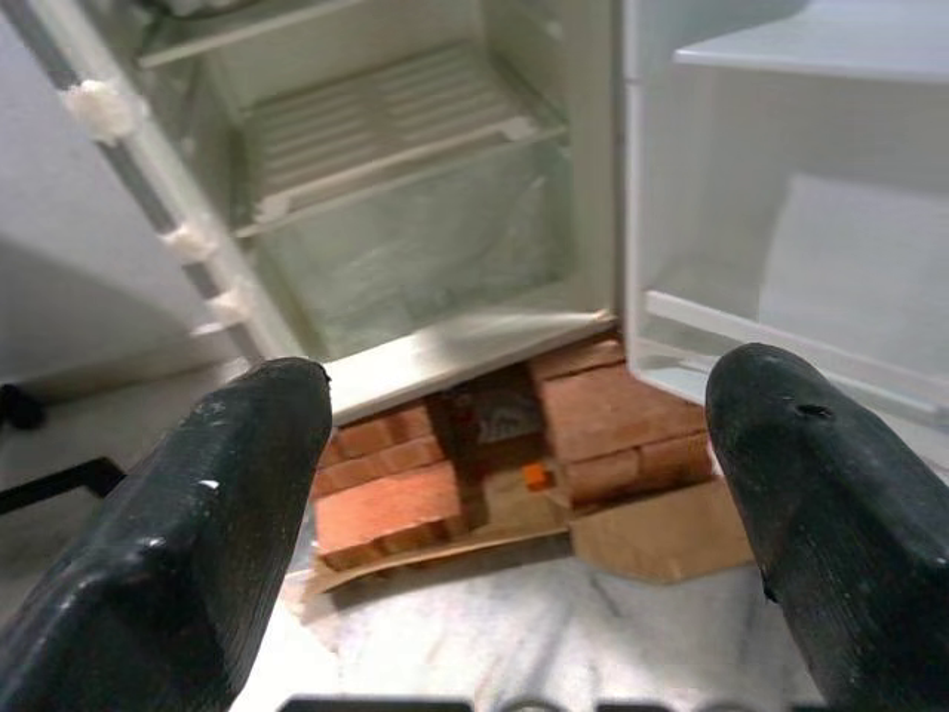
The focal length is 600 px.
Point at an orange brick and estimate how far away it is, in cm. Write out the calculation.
Pixel: (423, 451)
Edges: (381, 463), (440, 446)
Size in pixels = sqrt((440 - 381)^2 + (463 - 446)^2) = 61 px
Physical size: about 8.8 cm
Depth = focal length * physical size / size in pixels = 600 * 8.8 / 61 = 86.6 cm
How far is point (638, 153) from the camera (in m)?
0.48
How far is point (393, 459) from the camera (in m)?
0.86
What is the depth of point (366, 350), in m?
0.82
